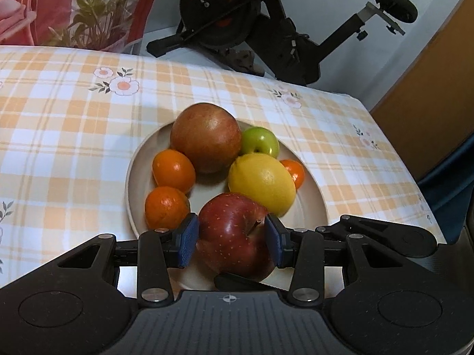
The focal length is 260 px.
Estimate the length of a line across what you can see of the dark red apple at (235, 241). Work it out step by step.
True span ≈ 5.1 cm
Edge pixels: (233, 273), (239, 193)
Span in the image = √((239 - 233)² + (273 - 193)²) = 80 px
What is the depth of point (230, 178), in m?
0.222
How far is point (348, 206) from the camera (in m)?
0.310
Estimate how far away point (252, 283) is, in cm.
14.0
